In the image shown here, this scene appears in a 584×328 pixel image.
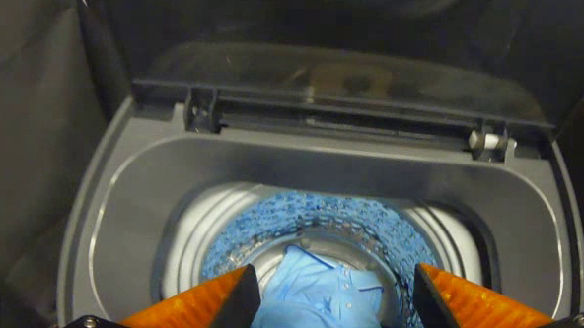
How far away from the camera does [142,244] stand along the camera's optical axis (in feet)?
0.729

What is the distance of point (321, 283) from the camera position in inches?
9.26

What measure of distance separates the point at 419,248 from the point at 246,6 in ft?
0.811

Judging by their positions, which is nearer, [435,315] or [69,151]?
[435,315]

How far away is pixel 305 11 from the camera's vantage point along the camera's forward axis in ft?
0.541

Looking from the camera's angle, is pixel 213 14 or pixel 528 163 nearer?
pixel 213 14

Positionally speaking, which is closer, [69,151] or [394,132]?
[394,132]

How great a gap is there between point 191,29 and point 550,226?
0.297 meters

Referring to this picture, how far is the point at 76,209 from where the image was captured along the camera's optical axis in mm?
188

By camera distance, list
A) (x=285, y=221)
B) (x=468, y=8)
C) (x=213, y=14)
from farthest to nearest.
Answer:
(x=285, y=221) → (x=213, y=14) → (x=468, y=8)

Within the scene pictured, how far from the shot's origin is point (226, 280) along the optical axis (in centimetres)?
14.0

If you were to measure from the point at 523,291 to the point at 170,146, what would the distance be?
0.294 meters

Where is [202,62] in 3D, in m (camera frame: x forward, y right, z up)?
(0.203, -0.062, 0.076)

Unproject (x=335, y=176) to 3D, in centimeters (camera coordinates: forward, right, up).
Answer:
(24.4, 3.3, -1.1)

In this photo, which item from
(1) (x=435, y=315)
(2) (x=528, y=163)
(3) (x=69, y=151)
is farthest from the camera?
(3) (x=69, y=151)

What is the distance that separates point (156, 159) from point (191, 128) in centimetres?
3.8

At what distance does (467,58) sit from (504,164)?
99 millimetres

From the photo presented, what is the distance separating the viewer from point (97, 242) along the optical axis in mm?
180

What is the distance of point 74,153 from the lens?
52.3cm

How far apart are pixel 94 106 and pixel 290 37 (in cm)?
53.0

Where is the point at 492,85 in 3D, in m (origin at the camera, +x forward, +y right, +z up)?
(0.179, 0.132, 0.059)

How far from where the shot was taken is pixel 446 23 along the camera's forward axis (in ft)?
0.504

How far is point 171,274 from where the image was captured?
240mm
